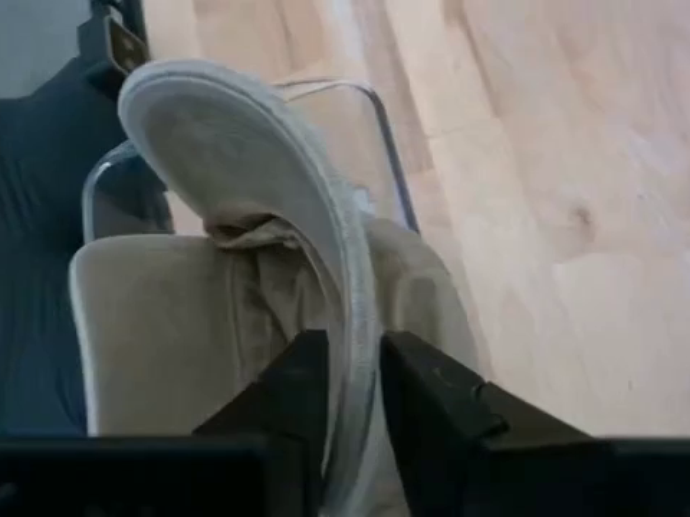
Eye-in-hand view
Input: Is pixel (x=344, y=484) further away from the camera than pixel (x=597, y=85)?
Options: Yes | No
Output: No
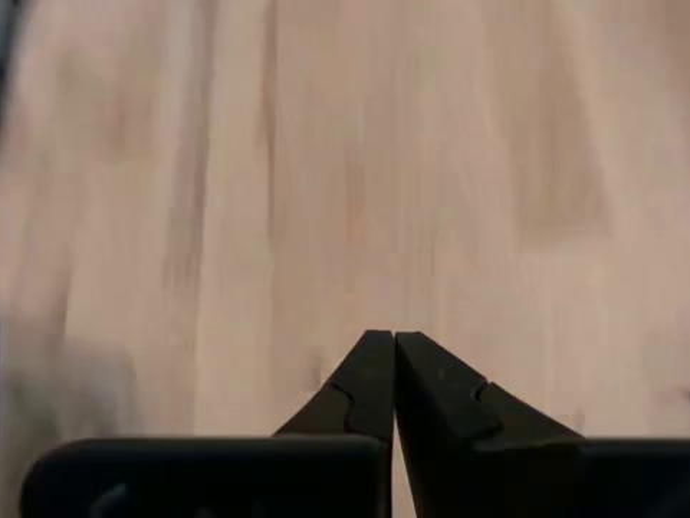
Input: Is pixel (x=592, y=383) further away from the camera than pixel (x=52, y=220)?
Options: No | Yes
Output: No
